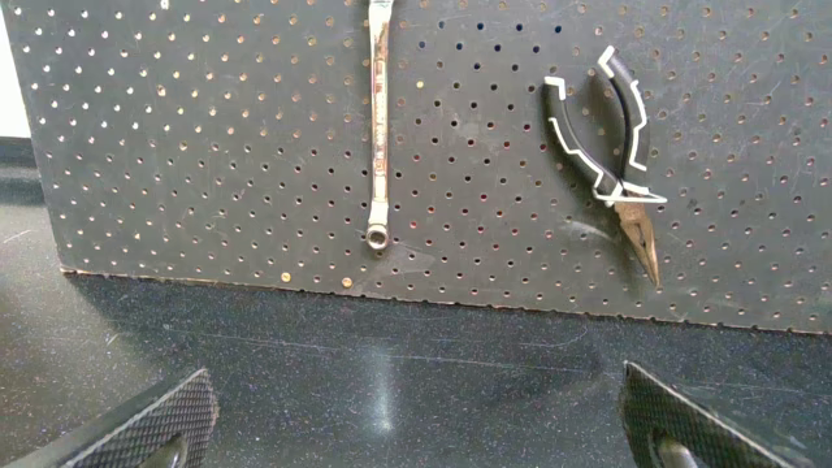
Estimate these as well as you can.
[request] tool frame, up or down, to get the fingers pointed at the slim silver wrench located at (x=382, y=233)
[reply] Down.
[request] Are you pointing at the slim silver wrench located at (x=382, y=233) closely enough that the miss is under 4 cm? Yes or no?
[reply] No.
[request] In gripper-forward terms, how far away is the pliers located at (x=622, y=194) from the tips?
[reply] About 21.3 cm.
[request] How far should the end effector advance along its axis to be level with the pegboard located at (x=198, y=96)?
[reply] About 24.8 cm.
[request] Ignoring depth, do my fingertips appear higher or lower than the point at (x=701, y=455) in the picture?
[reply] Higher.
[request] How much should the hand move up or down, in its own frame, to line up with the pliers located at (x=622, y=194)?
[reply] Down: 3.1 cm.
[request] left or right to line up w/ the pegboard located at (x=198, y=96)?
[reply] Left.
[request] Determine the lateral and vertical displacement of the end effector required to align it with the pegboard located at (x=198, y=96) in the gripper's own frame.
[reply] Left: 17.4 cm and up: 2.6 cm.
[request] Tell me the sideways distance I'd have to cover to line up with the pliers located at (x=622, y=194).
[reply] Right: 13.6 cm.
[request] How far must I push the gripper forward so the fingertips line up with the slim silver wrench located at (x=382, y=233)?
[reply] About 21.5 cm.
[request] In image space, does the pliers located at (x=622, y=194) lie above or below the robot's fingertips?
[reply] Above.
